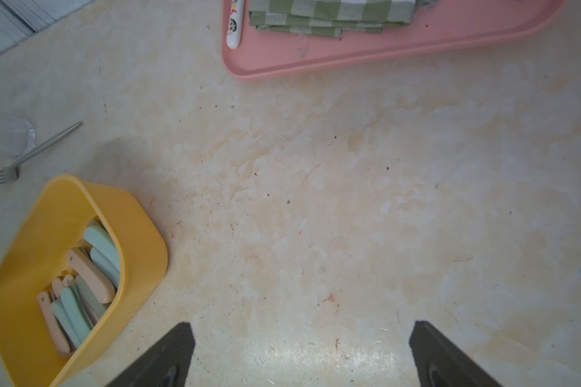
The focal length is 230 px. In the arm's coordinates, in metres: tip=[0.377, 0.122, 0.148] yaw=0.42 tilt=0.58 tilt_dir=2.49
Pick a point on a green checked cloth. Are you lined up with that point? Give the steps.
Green checked cloth: pixel (300, 9)
Going straight down, the gripper lands at: (347, 257)
Gap right in the image ~ -0.042 m
Gap up in the image ~ 0.231 m
Image right, in the arm's axes = (cos(yaw), sin(yaw)) = (cos(0.42), sin(0.42)) = (0.913, 0.408)
Image up, in the arm's axes = (-sin(yaw), cos(yaw)) = (-0.408, 0.913)
Move = gap right * image right + gap up * image up = -0.042 * (0.913, 0.408) + 0.231 * (-0.408, 0.913) = (-0.133, 0.194) m
New position = tip + move = (0.377, 0.122) + (-0.133, 0.194) = (0.244, 0.316) m
Length of the move = sqrt((-0.133)**2 + 0.194**2) = 0.235 m
Lined up (within 0.02 m)? 0.235 >= 0.02, so no
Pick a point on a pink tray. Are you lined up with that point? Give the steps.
Pink tray: pixel (477, 16)
Going straight down, the gripper lands at: (347, 257)
Gap right in the image ~ 0.112 m
Gap up in the image ~ 0.201 m
Image right, in the arm's axes = (cos(yaw), sin(yaw)) = (cos(0.42), sin(0.42)) = (0.913, 0.408)
Image up, in the arm's axes = (-sin(yaw), cos(yaw)) = (-0.408, 0.913)
Move = gap right * image right + gap up * image up = 0.112 * (0.913, 0.408) + 0.201 * (-0.408, 0.913) = (0.020, 0.229) m
New position = tip + move = (0.377, 0.122) + (0.020, 0.229) = (0.397, 0.351) m
Length of the move = sqrt(0.020**2 + 0.229**2) = 0.230 m
Lined up (within 0.02 m)? 0.230 >= 0.02, so no
